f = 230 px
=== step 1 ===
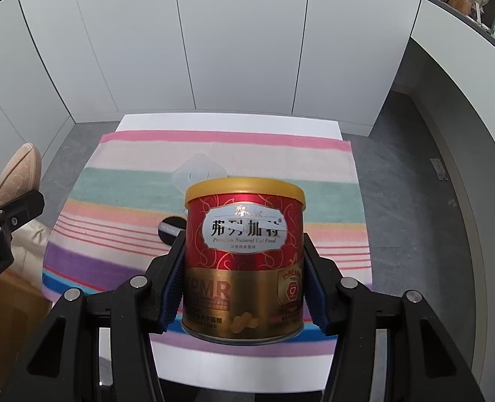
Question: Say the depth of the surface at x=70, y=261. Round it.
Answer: 33 cm.

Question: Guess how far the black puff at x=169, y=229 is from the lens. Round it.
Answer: 36 cm.

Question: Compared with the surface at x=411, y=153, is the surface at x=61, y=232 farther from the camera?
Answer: Nope.

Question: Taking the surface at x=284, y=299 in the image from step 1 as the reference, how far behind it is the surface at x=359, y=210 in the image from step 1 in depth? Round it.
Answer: 31 cm.

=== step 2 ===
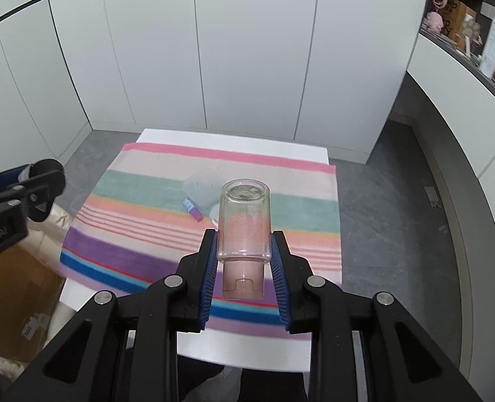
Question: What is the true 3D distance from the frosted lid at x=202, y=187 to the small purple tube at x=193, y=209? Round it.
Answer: 5 cm.

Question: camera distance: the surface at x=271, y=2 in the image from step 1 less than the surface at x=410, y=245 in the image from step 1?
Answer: Yep.

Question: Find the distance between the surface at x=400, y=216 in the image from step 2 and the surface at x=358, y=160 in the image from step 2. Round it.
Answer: 39 cm.

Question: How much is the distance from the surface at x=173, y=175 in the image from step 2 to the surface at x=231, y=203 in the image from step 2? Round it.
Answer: 45 cm.

